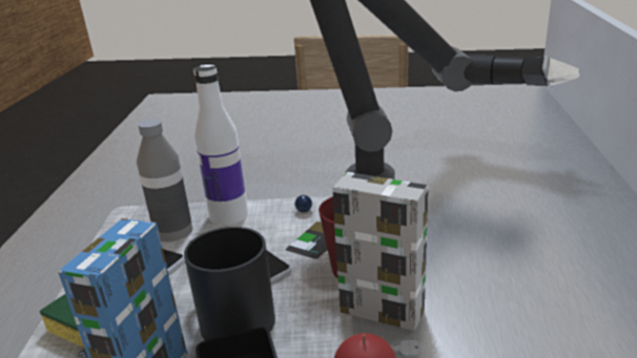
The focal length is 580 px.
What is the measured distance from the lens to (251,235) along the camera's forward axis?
67.1 centimetres

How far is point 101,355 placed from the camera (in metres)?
0.545

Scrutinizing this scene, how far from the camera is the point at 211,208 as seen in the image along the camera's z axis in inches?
34.84

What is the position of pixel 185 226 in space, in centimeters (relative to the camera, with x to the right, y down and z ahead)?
(-19.2, 6.9, 86.1)

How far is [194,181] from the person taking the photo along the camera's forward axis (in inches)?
40.60

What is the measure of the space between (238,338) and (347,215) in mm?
175

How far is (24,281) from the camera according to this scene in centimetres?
79.5

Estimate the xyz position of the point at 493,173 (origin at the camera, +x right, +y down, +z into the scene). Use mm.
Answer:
(301, -9, 985)

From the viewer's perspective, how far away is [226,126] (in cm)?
83.5

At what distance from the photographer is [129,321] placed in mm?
544

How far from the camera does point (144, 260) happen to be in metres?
0.557

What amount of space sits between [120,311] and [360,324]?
0.268 metres

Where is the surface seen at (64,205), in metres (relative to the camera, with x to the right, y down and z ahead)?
(-0.410, 0.044, 0.982)

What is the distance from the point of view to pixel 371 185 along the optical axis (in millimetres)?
609

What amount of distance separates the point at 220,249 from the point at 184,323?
0.099 metres
